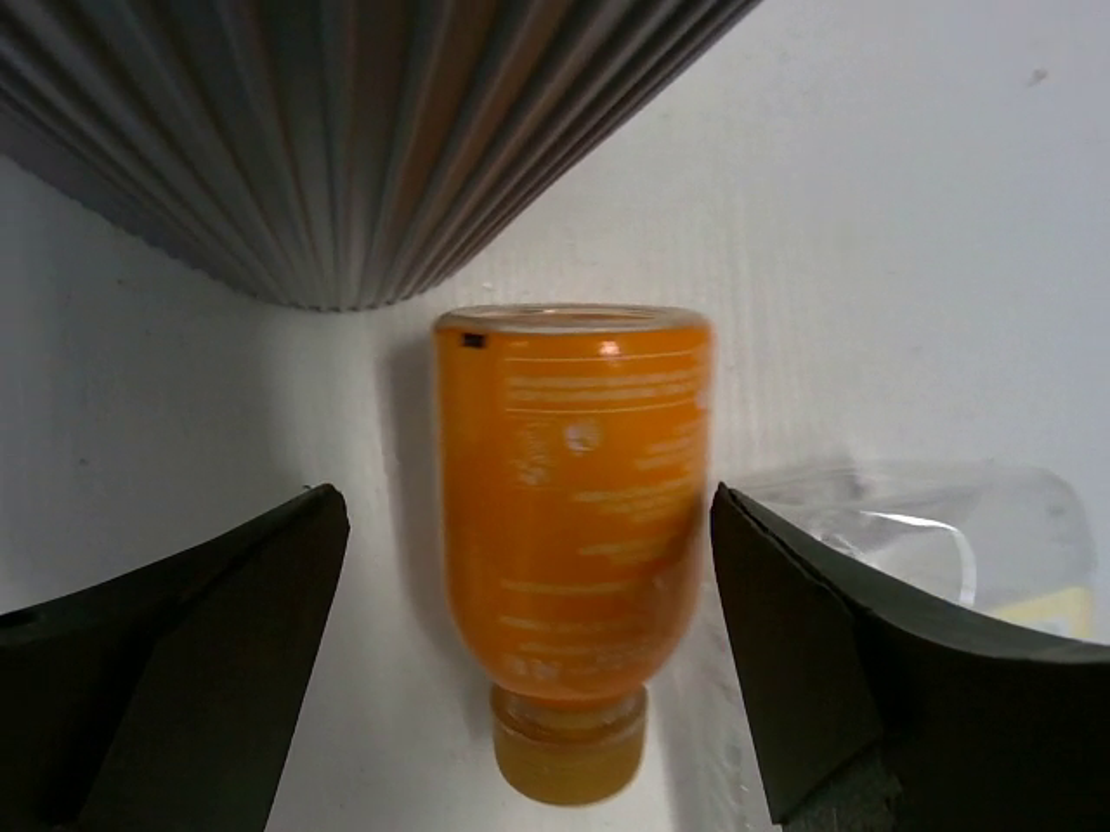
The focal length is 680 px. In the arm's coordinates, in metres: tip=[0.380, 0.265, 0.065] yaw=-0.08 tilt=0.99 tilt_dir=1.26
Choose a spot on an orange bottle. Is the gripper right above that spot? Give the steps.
Orange bottle: pixel (576, 420)
Where the gripper would land: (526, 501)
Gap right in the image ≈ 0.000 m
Gap up in the image ≈ 0.016 m
Image right, in the arm's axes = (cos(yaw), sin(yaw)) = (cos(-0.08), sin(-0.08)) = (0.997, -0.080)
Image up, in the arm's axes = (-sin(yaw), cos(yaw)) = (0.080, 0.997)
Move = gap right · image right + gap up · image up = 0.000 · (0.997, -0.080) + 0.016 · (0.080, 0.997) = (0.001, 0.016) m
Goal = tip + move = (0.380, 0.265) + (0.001, 0.016) = (0.381, 0.281) m
Length of the move = √(0.001² + 0.016²) = 0.016 m
Lined up (within 0.02 m)? 0.016 < 0.02, so yes
